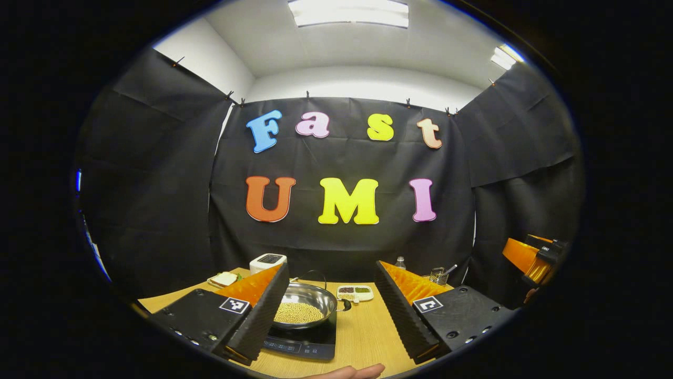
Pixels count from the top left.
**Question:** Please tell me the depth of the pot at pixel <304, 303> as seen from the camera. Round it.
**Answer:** about 44 cm

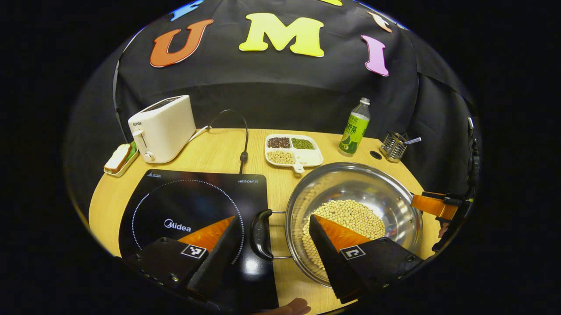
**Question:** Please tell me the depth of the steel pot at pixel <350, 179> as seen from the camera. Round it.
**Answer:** about 25 cm

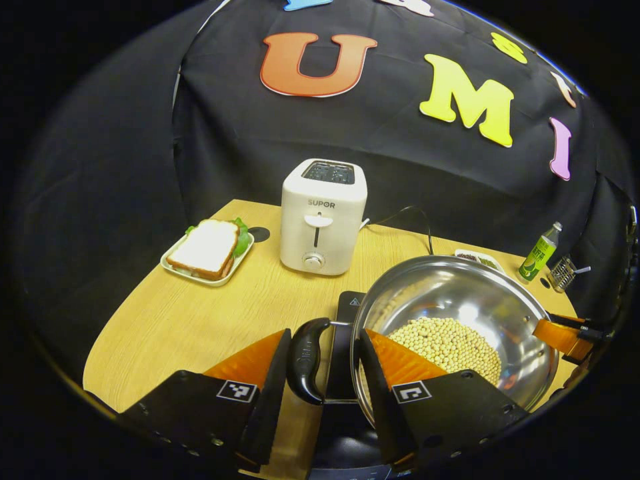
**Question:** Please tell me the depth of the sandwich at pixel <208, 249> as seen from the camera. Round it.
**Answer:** about 29 cm

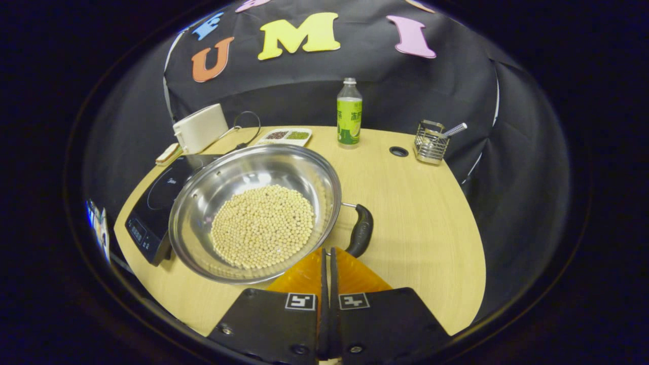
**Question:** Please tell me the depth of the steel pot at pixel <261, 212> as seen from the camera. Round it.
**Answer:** about 25 cm

